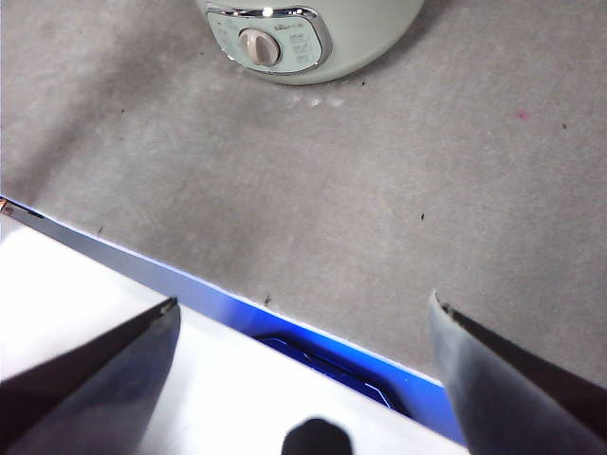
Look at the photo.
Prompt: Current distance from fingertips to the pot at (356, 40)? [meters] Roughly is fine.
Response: approx. 0.34 m

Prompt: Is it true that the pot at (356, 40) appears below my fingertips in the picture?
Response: no

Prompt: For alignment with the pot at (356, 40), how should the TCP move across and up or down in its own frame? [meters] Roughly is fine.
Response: right: 0.04 m and up: 0.09 m

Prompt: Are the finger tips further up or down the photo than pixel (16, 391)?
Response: up

